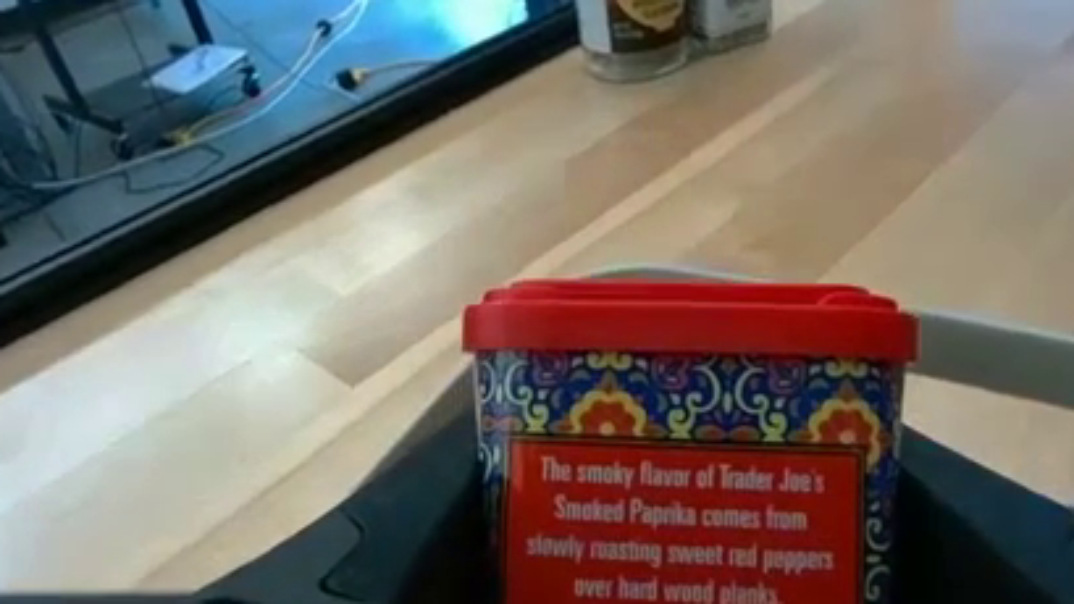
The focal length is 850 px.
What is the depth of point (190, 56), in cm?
320.4
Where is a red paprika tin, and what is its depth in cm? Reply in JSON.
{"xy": [689, 403], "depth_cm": 7.7}
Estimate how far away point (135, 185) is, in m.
2.595
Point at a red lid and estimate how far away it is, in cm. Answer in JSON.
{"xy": [539, 316], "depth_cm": 7.9}
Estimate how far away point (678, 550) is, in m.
0.076
